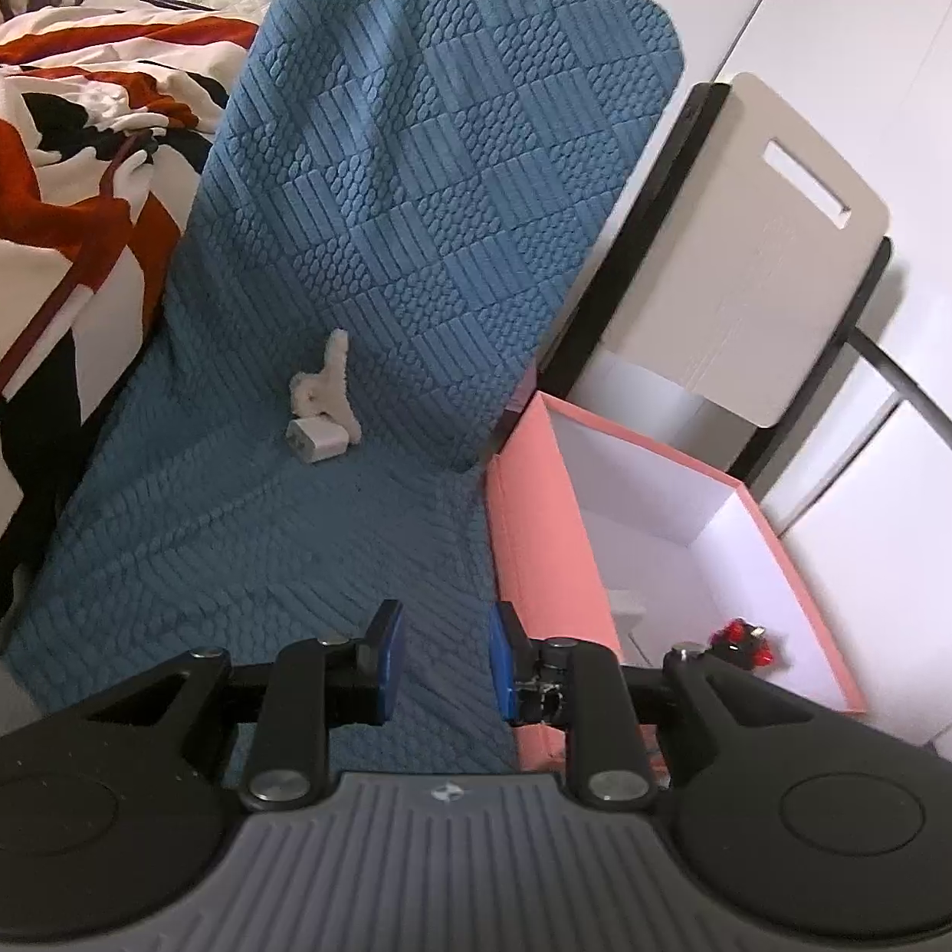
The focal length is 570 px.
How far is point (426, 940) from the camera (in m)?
0.037
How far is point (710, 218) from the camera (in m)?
0.478
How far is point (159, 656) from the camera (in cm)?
31.6
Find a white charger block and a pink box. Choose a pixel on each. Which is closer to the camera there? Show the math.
White charger block: at (317, 438), depth ≈ 51.3 cm
Pink box: at (645, 537), depth ≈ 67.2 cm
Comparison: 51.3 < 67.2
Closer to the camera: white charger block
